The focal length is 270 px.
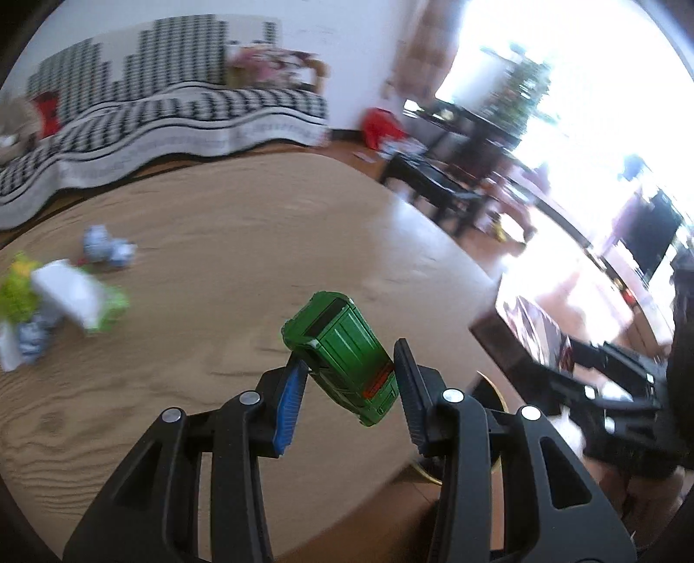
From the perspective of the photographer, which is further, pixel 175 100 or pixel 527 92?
pixel 527 92

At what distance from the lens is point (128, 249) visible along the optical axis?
221 millimetres

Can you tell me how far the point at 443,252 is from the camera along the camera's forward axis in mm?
378

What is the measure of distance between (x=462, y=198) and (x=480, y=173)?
9.36 inches

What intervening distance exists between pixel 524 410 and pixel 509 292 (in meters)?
0.11

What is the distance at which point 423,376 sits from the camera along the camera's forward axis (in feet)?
0.30

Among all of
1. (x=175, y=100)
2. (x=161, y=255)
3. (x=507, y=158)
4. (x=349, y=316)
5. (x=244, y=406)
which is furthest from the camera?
(x=507, y=158)

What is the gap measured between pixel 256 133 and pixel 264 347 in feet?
2.88

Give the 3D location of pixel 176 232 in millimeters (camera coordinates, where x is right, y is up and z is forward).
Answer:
(-215, 59, 280)

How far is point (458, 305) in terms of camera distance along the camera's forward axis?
0.31 meters

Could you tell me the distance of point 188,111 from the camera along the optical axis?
62.7 centimetres

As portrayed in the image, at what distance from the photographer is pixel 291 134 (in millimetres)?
918

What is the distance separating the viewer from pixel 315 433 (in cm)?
17.5

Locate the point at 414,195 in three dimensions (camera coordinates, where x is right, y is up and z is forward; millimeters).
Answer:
(388, 494, 1487)

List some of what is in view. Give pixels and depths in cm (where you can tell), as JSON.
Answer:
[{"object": "wooden table", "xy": [217, 243], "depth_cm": 28.5}, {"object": "green toy car", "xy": [343, 347], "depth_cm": 10.6}, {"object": "crumpled blue-white wad", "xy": [106, 249]}]

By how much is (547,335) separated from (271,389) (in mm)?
171

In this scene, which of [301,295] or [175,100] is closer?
[301,295]

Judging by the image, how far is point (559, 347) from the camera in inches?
5.49
